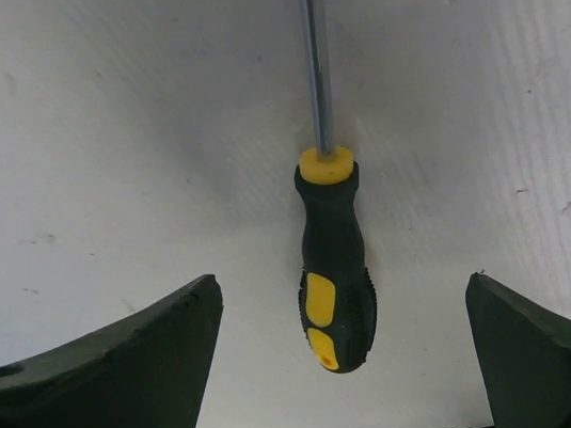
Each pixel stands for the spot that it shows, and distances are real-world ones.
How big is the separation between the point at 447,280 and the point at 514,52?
97 mm

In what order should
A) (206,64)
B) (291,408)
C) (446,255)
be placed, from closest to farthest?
(206,64) < (446,255) < (291,408)

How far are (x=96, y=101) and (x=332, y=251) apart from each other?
0.087m

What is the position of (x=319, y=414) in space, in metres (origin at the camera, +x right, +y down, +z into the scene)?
(0.022, 0.124, 0.281)

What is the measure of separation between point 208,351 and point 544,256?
0.431 feet

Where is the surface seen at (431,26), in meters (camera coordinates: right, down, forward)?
(0.040, -0.051, 0.121)

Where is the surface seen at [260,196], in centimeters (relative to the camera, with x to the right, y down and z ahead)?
(-0.8, -0.6, 16.9)

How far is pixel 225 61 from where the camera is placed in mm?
137

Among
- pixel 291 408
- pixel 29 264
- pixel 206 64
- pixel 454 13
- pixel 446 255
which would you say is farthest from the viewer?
pixel 291 408

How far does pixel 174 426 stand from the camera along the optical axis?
4.37 inches

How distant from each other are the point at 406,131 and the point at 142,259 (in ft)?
0.395

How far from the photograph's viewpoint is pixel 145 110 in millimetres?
152

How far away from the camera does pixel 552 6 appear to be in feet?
0.372

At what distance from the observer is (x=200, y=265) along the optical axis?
0.197 metres

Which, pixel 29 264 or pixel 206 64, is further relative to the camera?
pixel 29 264

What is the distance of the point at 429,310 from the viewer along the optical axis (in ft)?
0.657

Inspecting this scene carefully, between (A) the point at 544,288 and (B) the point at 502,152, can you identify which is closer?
(B) the point at 502,152

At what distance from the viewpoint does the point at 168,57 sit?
139mm

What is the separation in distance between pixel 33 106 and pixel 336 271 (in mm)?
109

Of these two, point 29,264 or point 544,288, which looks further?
point 29,264

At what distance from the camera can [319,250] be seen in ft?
0.502

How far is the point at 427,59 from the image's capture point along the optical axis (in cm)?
12.7

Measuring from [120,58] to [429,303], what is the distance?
5.92 inches
